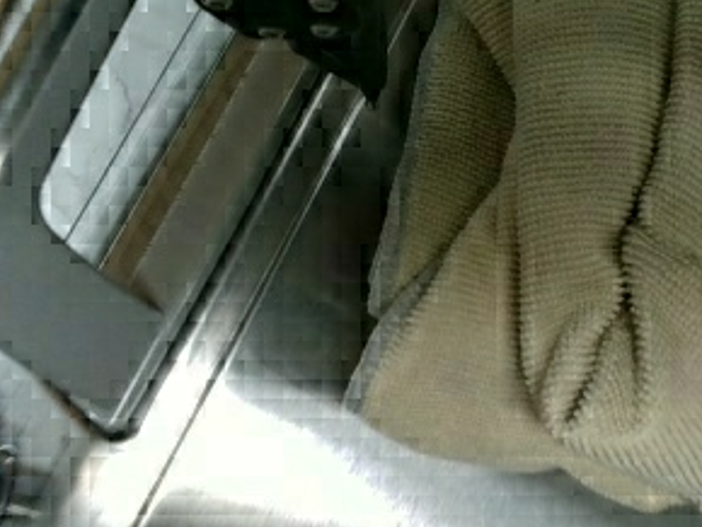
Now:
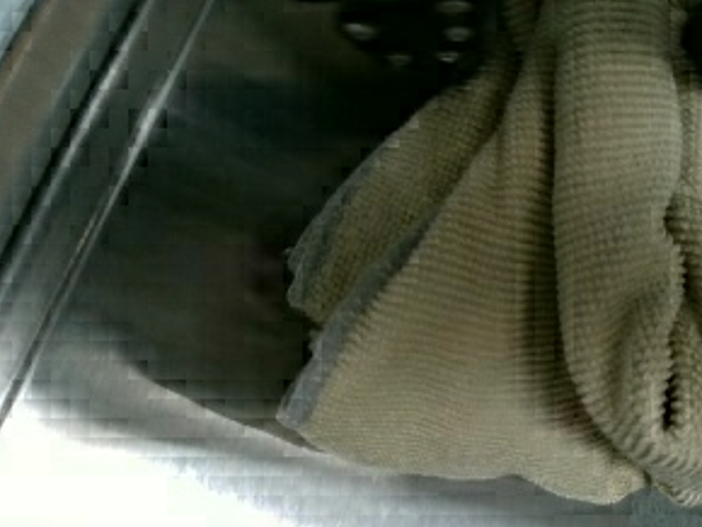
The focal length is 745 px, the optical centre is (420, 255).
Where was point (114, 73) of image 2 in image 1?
[293, 155]
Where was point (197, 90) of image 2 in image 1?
[354, 169]
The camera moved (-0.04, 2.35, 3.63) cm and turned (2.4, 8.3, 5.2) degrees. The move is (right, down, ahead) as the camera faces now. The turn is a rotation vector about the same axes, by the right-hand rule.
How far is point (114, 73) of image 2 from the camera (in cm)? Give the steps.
In image 1: (293, 155)
Lens distortion: small
Without the rotation = (293, 155) rotated by (-2.4, -8.3, -5.2) degrees = (172, 201)
Disparity in y = 201 - 73 = 128 px
Pixels from centre = 201 - 255 = -54 px
Depth = (focal length × move down - pixels from centre × move ahead) / disparity = (745 × 2.35 - (-54) × 3.63) / 128 = (1750.75 - (-196.02)) / 128 = 1946.77 / 128 = 15.2 cm
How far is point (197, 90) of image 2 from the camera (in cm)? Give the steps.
In image 1: (354, 169)
Lens distortion: small
Without the rotation = (354, 169) rotated by (-2.4, -8.3, -5.2) degrees = (237, 210)
Disparity in y = 210 - 90 = 120 px
Pixels from centre = 210 - 255 = -45 px
Depth = (focal length × move down - pixels from centre × move ahead) / disparity = (745 × 2.35 - (-45) × 3.63) / 120 = (1750.75 - (-163.35)) / 120 = 1914.1 / 120 = 16.0 cm
